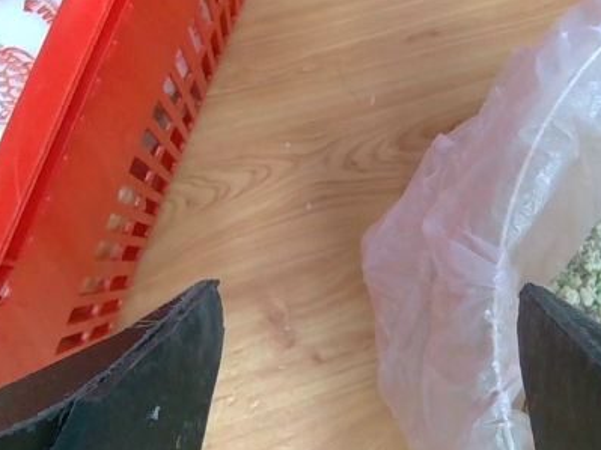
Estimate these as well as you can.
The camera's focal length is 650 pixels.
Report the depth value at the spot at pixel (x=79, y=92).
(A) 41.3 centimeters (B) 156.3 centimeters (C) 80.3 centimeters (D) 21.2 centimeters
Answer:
(D) 21.2 centimeters
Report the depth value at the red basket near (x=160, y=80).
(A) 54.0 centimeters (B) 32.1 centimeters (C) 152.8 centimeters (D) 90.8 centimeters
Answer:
(B) 32.1 centimeters
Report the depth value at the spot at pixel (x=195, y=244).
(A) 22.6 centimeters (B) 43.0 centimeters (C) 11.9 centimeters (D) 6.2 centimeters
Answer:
(B) 43.0 centimeters
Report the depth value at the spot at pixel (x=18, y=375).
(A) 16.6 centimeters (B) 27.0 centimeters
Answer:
(B) 27.0 centimeters
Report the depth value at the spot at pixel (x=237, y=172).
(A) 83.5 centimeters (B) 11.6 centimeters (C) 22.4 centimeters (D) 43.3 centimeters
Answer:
(D) 43.3 centimeters
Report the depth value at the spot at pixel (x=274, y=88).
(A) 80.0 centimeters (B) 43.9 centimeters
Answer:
(B) 43.9 centimeters
